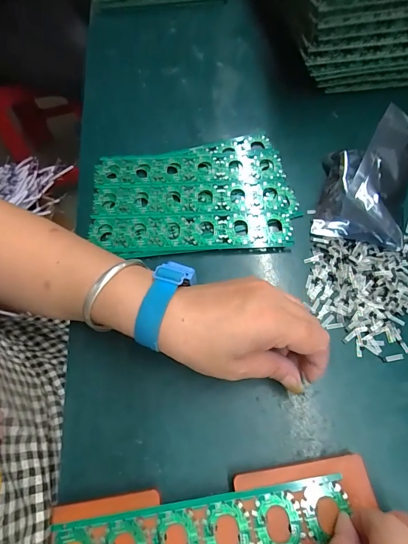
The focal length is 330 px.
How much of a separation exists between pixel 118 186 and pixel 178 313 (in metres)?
0.192

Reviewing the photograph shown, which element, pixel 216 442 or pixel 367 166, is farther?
pixel 367 166

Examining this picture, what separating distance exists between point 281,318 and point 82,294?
0.144 meters

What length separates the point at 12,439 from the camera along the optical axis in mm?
205

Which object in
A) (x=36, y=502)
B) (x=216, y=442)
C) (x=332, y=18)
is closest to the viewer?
(x=36, y=502)

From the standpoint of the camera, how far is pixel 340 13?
34.5 centimetres

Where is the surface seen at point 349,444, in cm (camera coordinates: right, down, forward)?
(11.0, 13.0, 25.4)

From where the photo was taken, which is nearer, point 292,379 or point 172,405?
point 292,379

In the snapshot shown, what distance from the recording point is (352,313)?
29.5cm

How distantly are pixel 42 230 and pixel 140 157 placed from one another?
151 mm

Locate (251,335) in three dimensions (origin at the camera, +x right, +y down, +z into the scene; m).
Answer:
(0.030, 0.040, 0.213)

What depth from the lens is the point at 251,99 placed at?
0.415m

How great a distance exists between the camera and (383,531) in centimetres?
18.0

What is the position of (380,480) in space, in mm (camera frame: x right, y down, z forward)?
(127, 150, 243)

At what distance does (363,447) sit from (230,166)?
0.951 feet

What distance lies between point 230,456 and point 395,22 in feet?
1.542

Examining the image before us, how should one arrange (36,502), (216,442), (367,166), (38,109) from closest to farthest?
(36,502) < (216,442) < (367,166) < (38,109)

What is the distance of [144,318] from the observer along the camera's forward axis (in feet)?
0.770

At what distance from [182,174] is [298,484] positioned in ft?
0.978

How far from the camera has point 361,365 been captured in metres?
0.279

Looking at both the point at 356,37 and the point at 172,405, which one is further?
the point at 356,37

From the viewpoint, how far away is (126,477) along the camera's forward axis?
25.0 cm

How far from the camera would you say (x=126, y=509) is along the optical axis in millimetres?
230
